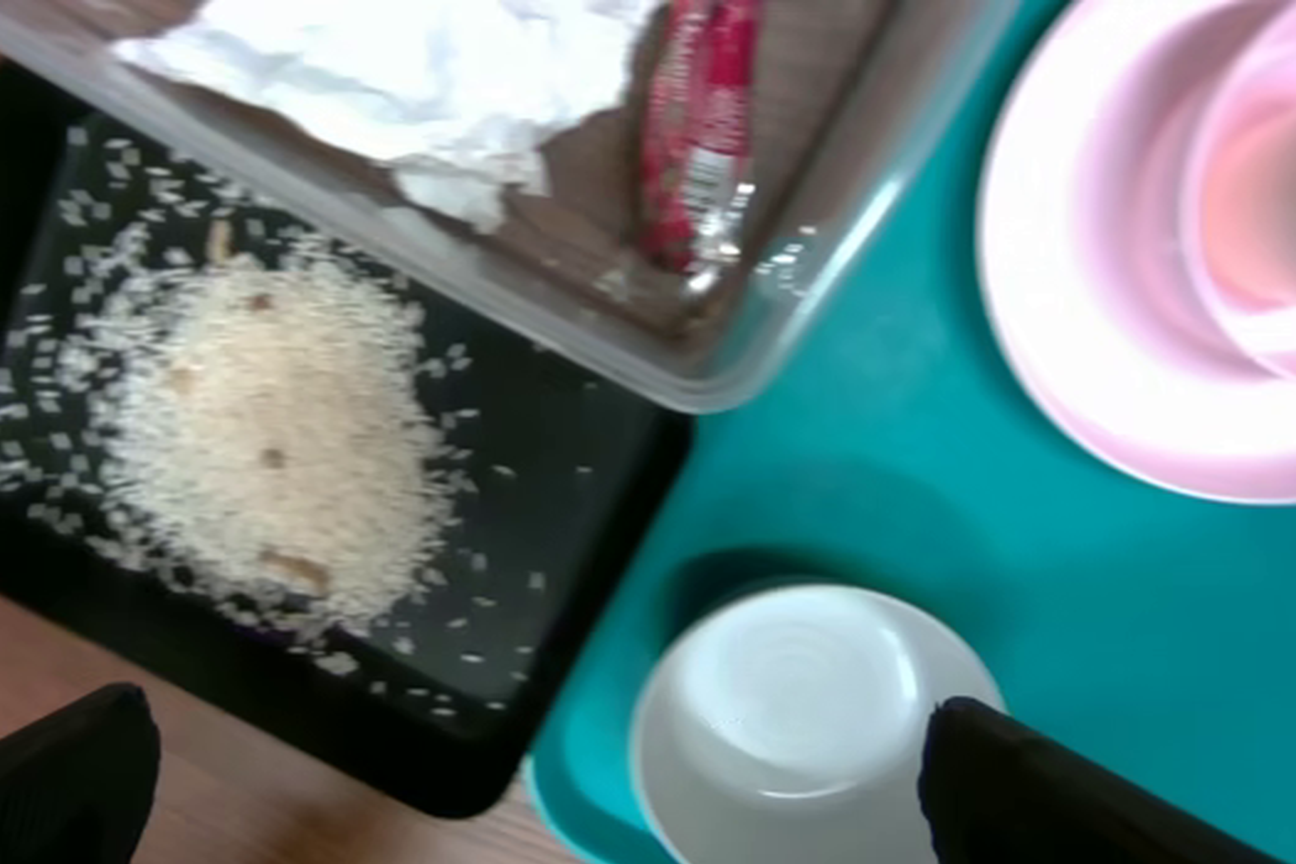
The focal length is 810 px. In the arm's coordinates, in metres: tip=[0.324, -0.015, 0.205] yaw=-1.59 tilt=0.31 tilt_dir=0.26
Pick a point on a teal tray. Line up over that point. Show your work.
Teal tray: pixel (1136, 596)
Going straight down, the gripper lands at: (597, 442)
Gap right in the picture ≈ 0.200 m
Gap up in the picture ≈ -0.053 m
Picture right, in the arm's axes = (cos(yaw), sin(yaw)) = (cos(-1.59), sin(-1.59)) = (-0.019, -1.000)
Picture up, in the arm's axes = (-sin(yaw), cos(yaw)) = (1.000, -0.019)
Move = gap right · picture right + gap up · picture up = 0.200 · (-0.019, -1.000) + (-0.053) · (1.000, -0.019) = (-0.057, -0.199) m
Target = tip + move = (0.324, -0.015) + (-0.057, -0.199) = (0.267, -0.214) m
Length of the move = √((-0.057)² + (-0.199)²) = 0.207 m
Lined up before the move (within 0.02 m)? 0.207 ≥ 0.02, so no
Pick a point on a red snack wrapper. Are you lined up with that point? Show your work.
Red snack wrapper: pixel (702, 82)
Going straight down, the gripper lands at: (597, 442)
Gap right in the picture ≈ 0.031 m
Gap up in the picture ≈ 0.119 m
Picture right, in the arm's axes = (cos(yaw), sin(yaw)) = (cos(-1.59), sin(-1.59)) = (-0.019, -1.000)
Picture up, in the arm's axes = (-sin(yaw), cos(yaw)) = (1.000, -0.019)
Move = gap right · picture right + gap up · picture up = 0.031 · (-0.019, -1.000) + 0.119 · (1.000, -0.019) = (0.118, -0.033) m
Target = tip + move = (0.324, -0.015) + (0.118, -0.033) = (0.442, -0.048) m
Length of the move = √(0.118² + (-0.033)²) = 0.123 m
Lined up (within 0.02 m)? 0.123 ≥ 0.02, so no
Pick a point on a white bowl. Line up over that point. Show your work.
White bowl: pixel (796, 689)
Going straight down, the gripper lands at: (597, 442)
Gap right in the picture ≈ 0.078 m
Gap up in the picture ≈ -0.094 m
Picture right, in the arm's axes = (cos(yaw), sin(yaw)) = (cos(-1.59), sin(-1.59)) = (-0.019, -1.000)
Picture up, in the arm's axes = (-sin(yaw), cos(yaw)) = (1.000, -0.019)
Move = gap right · picture right + gap up · picture up = 0.078 · (-0.019, -1.000) + (-0.094) · (1.000, -0.019) = (-0.095, -0.076) m
Target = tip + move = (0.324, -0.015) + (-0.095, -0.076) = (0.229, -0.091) m
Length of the move = √((-0.095)² + (-0.076)²) = 0.122 m
Lined up before the move (within 0.02 m)? 0.122 ≥ 0.02, so no
